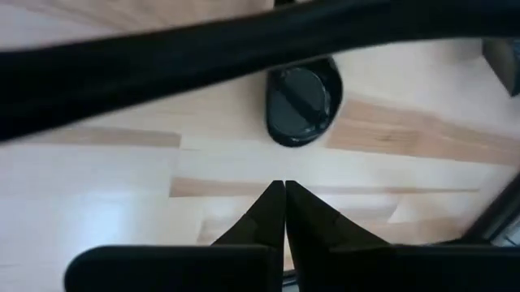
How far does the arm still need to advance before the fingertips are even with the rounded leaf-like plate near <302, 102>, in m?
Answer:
0.053 m forward.
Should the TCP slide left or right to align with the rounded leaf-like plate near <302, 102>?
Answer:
right
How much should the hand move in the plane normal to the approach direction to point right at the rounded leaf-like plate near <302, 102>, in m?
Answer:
0.013 m right, 0.029 m up.
